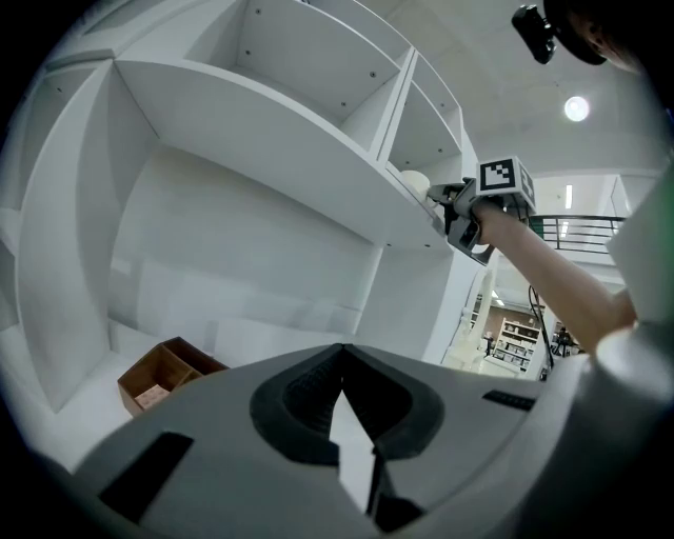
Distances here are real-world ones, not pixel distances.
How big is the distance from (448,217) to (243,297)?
48.0cm

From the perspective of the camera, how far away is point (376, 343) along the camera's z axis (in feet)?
1.42

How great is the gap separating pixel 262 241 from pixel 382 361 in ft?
1.22

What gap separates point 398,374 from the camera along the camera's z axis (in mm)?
62

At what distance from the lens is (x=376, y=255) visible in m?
0.54

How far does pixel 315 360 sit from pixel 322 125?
21.5cm

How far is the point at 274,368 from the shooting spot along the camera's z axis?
6.6 centimetres

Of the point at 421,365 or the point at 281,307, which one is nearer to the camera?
the point at 421,365

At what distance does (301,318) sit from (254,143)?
413mm

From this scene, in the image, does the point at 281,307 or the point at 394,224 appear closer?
the point at 394,224

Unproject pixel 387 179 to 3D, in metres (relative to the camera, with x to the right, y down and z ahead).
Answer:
(0.065, -0.122, 0.194)

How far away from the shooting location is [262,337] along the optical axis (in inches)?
13.40

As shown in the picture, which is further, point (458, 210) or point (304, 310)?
point (304, 310)

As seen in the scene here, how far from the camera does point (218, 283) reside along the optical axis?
323 millimetres

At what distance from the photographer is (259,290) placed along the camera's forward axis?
37.2 cm

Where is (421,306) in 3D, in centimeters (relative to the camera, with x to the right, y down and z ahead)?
(20.4, 9.3, 36.1)

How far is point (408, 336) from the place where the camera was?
0.36 m

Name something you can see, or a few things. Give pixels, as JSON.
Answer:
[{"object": "cup", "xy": [414, 182]}]
